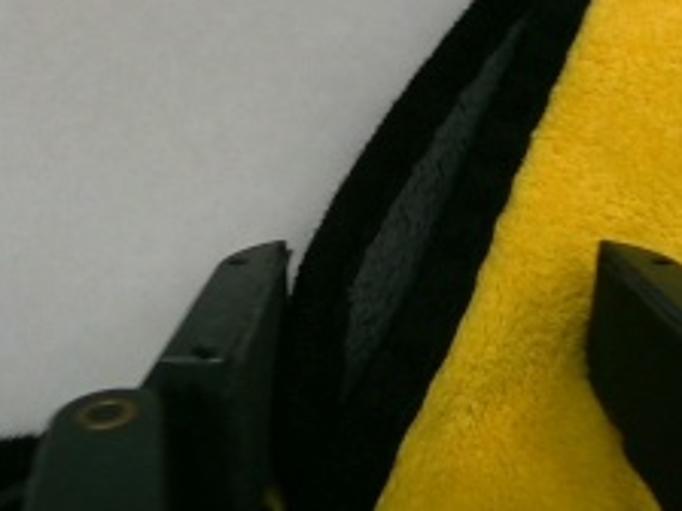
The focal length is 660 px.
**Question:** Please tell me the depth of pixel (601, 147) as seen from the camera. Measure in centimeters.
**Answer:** 10.4 centimeters

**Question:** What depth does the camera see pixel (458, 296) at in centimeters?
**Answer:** 9.3 centimeters

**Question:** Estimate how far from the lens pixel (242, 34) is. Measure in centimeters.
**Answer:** 13.8 centimeters

